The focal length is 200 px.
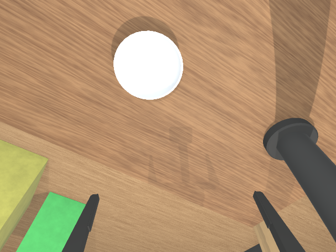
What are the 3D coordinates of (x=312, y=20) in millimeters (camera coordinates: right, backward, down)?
(199, -291, -146)

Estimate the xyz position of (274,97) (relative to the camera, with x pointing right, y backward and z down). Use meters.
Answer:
(0.182, -0.358, -0.048)

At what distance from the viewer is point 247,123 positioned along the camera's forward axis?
0.387 metres

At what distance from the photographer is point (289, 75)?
0.335 metres

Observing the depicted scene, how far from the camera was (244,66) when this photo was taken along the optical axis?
0.326 meters

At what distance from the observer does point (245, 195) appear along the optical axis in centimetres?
50.8

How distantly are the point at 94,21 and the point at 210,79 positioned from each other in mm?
195

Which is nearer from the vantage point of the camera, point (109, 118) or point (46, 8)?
point (46, 8)

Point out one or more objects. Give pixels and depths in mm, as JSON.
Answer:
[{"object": "bowl", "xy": [148, 65], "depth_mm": 318}]

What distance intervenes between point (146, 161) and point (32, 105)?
24.3 centimetres

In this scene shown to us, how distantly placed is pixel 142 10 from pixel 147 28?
0.023 m

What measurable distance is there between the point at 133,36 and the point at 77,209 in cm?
160.6

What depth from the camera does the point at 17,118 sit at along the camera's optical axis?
37.6cm

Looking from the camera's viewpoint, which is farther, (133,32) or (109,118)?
(109,118)

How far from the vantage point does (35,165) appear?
4.052ft

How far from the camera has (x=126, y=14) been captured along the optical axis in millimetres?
282

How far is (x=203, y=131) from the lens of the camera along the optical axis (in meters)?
0.396
